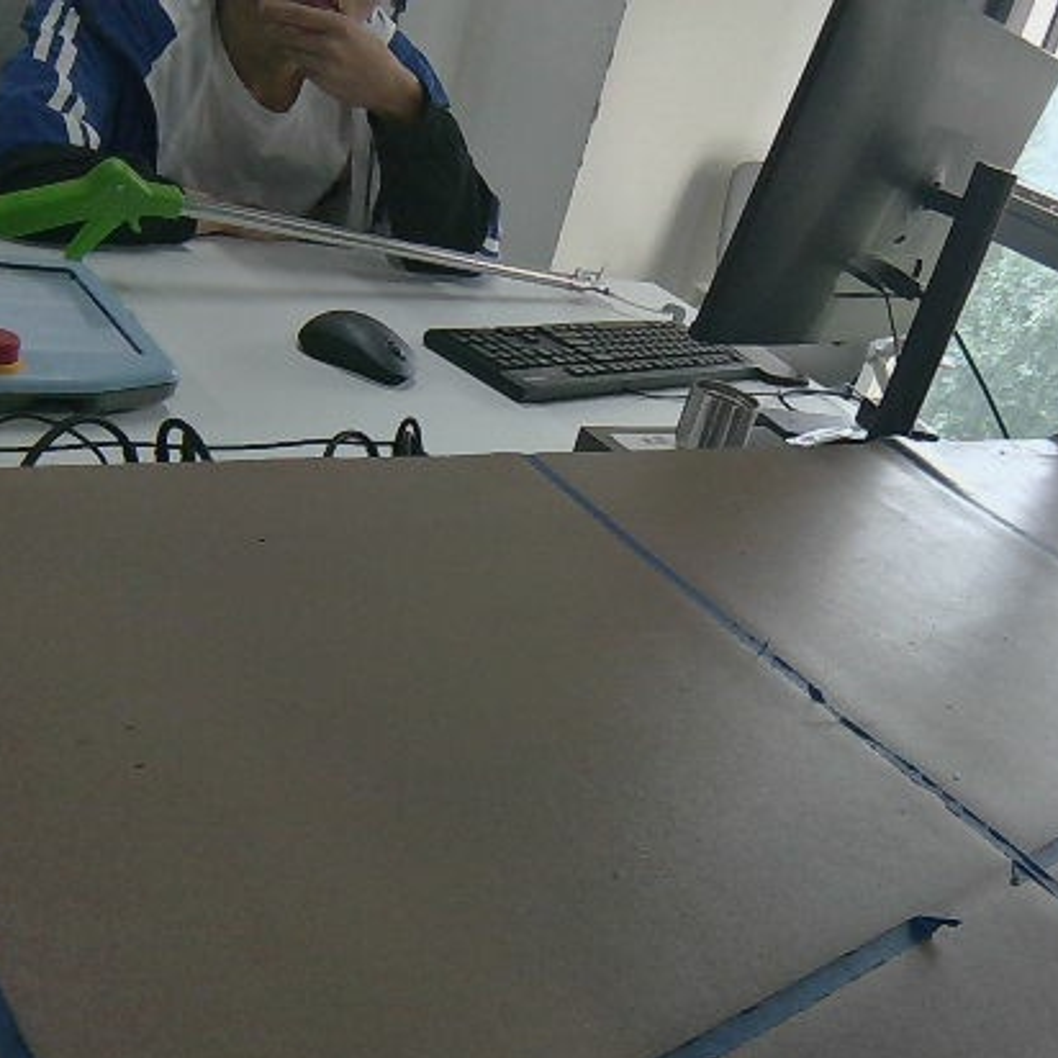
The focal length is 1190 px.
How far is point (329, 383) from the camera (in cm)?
101.7
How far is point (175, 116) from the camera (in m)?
1.251
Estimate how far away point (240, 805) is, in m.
0.413
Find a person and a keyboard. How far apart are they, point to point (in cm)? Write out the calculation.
Person: at (240, 101), depth ≈ 128.3 cm
Keyboard: at (584, 358), depth ≈ 125.2 cm
Offset in the image plane ≈ 46.8 cm
Depth offset = 128.3 − 125.2 = 3.1 cm
Distance = √(offset in the image plane² + depth offset²) = √(46.8² + 3.1²) = 46.9 cm
